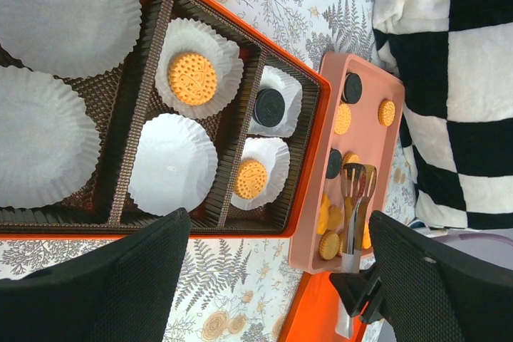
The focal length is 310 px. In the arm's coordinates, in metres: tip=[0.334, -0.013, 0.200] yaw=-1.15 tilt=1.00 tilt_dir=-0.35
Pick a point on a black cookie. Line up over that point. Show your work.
Black cookie: at (268, 110)
Where the gripper would land: (132, 163)
Gap right in the image ≈ 0.161 m
Gap up in the image ≈ 0.045 m
Image right, in the arm's axes = (cos(yaw), sin(yaw)) = (cos(-1.15), sin(-1.15)) = (0.408, -0.913)
Image up, in the arm's axes = (-sin(yaw), cos(yaw)) = (0.913, 0.408)
Move = gap right * image right + gap up * image up = 0.161 * (0.408, -0.913) + 0.045 * (0.913, 0.408) = (0.107, -0.129) m
Target = tip + move = (0.334, -0.013) + (0.107, -0.129) = (0.441, -0.142) m
Length of the move = sqrt(0.107^2 + (-0.129)^2) = 0.168 m
Already lined up (within 0.02 m)? 0.168 >= 0.02, so no
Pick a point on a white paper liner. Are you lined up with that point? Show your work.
White paper liner: at (191, 37)
Where the gripper would land: (132, 163)
Gap right in the image ≈ 0.061 m
Gap up in the image ≈ 0.112 m
Image right, in the arm's axes = (cos(yaw), sin(yaw)) = (cos(-1.15), sin(-1.15)) = (0.408, -0.913)
Image up, in the arm's axes = (-sin(yaw), cos(yaw)) = (0.913, 0.408)
Move = gap right * image right + gap up * image up = 0.061 * (0.408, -0.913) + 0.112 * (0.913, 0.408) = (0.127, -0.010) m
Target = tip + move = (0.334, -0.013) + (0.127, -0.010) = (0.461, -0.023) m
Length of the move = sqrt(0.127^2 + (-0.010)^2) = 0.127 m
Lined up (within 0.02 m)? 0.127 >= 0.02, so no
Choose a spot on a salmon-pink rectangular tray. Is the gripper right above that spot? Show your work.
Salmon-pink rectangular tray: at (370, 138)
Where the gripper would land: (132, 163)
Gap right in the image ≈ 0.417 m
Gap up in the image ≈ -0.009 m, ignoring height (the point only appears above the landing spot because of the viewpoint)
Image right, in the arm's axes = (cos(yaw), sin(yaw)) = (cos(-1.15), sin(-1.15)) = (0.408, -0.913)
Image up, in the arm's axes = (-sin(yaw), cos(yaw)) = (0.913, 0.408)
Move = gap right * image right + gap up * image up = 0.417 * (0.408, -0.913) + (-0.009) * (0.913, 0.408) = (0.162, -0.384) m
Target = tip + move = (0.334, -0.013) + (0.162, -0.384) = (0.496, -0.397) m
Length of the move = sqrt(0.162^2 + (-0.384)^2) = 0.417 m
Lined up (within 0.02 m)? 0.417 >= 0.02, so no
